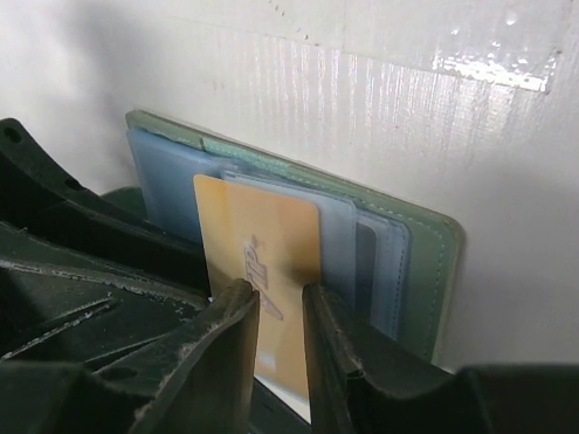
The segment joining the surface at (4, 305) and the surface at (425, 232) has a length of 6 inches.
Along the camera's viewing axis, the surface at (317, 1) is 5 inches out.
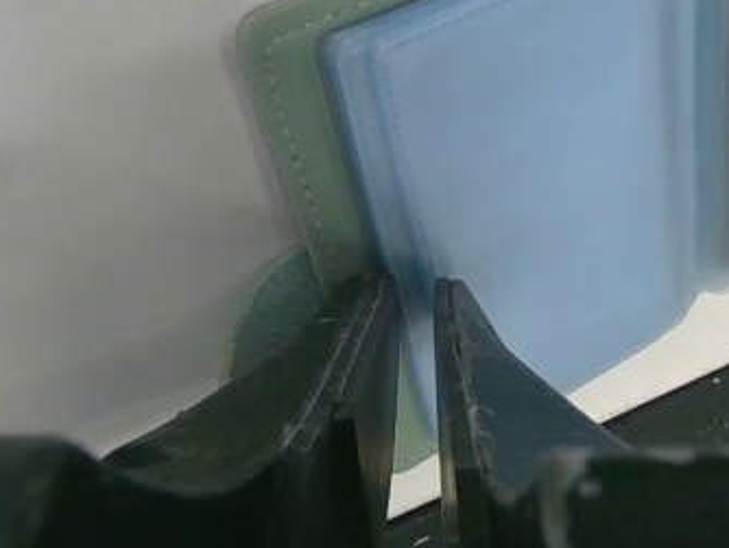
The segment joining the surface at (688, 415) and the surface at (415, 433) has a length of 4 inches.
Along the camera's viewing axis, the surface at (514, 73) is 5 inches out.
